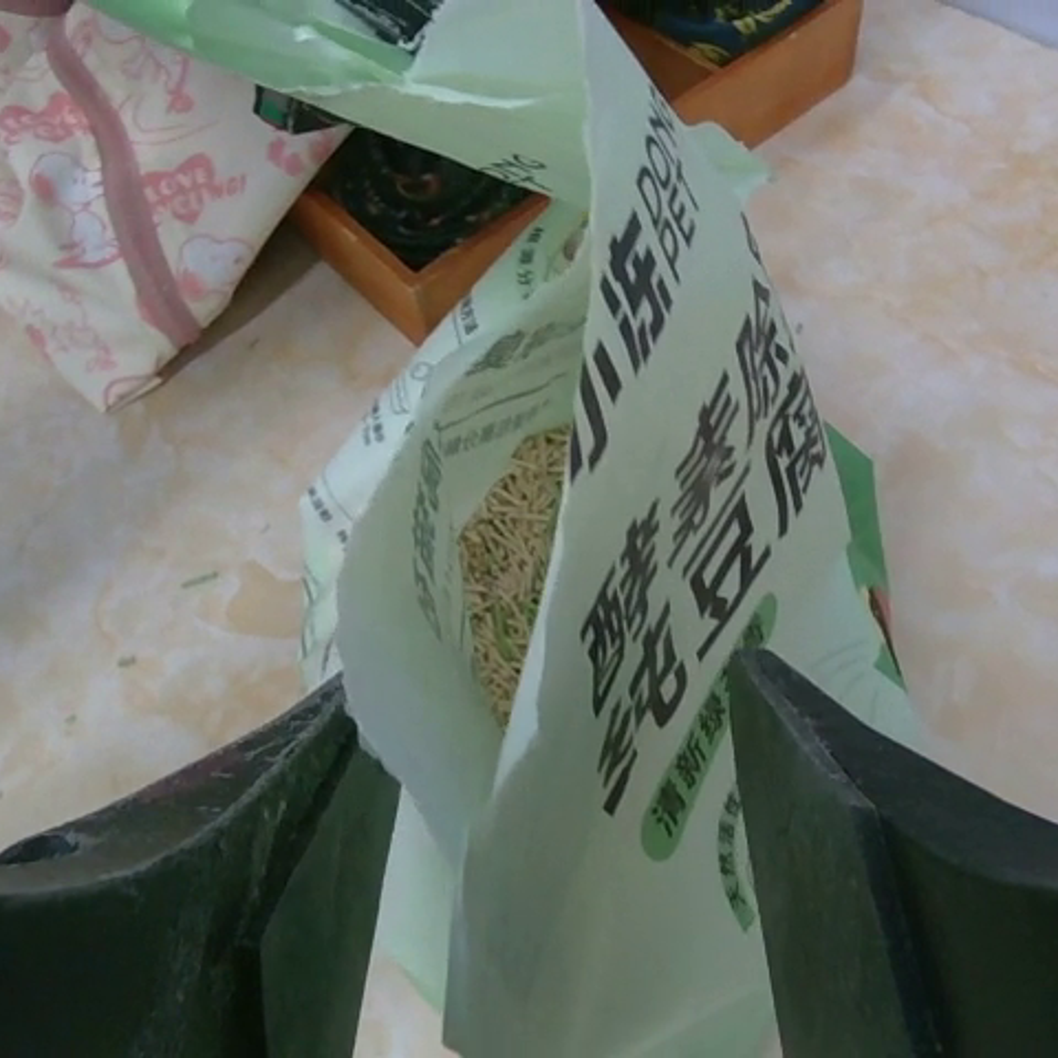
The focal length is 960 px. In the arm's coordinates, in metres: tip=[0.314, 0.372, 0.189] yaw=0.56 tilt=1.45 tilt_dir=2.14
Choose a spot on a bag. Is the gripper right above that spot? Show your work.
Bag: pixel (122, 186)
Where the gripper would land: (638, 911)
Gap right in the image ≈ -0.199 m
Gap up in the image ≈ 0.269 m
Image right, in the arm's axes = (cos(yaw), sin(yaw)) = (cos(0.56), sin(0.56)) = (0.847, 0.531)
Image up, in the arm's axes = (-sin(yaw), cos(yaw)) = (-0.531, 0.847)
Move = gap right * image right + gap up * image up = -0.199 * (0.847, 0.531) + 0.269 * (-0.531, 0.847) = (-0.311, 0.122) m
Target = tip + move = (0.314, 0.372) + (-0.311, 0.122) = (0.003, 0.494) m
Length of the move = sqrt((-0.311)^2 + 0.122^2) = 0.334 m
Lined up (within 0.02 m)? 0.334 >= 0.02, so no
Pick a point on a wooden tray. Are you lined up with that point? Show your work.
Wooden tray: pixel (752, 93)
Where the gripper would land: (638, 911)
Gap right in the image ≈ 0.065 m
Gap up in the image ≈ 0.343 m
Image right, in the arm's axes = (cos(yaw), sin(yaw)) = (cos(0.56), sin(0.56)) = (0.847, 0.531)
Image up, in the arm's axes = (-sin(yaw), cos(yaw)) = (-0.531, 0.847)
Move = gap right * image right + gap up * image up = 0.065 * (0.847, 0.531) + 0.343 * (-0.531, 0.847) = (-0.127, 0.325) m
Target = tip + move = (0.314, 0.372) + (-0.127, 0.325) = (0.187, 0.697) m
Length of the move = sqrt((-0.127)^2 + 0.325^2) = 0.349 m
Lined up (within 0.02 m)? 0.349 >= 0.02, so no
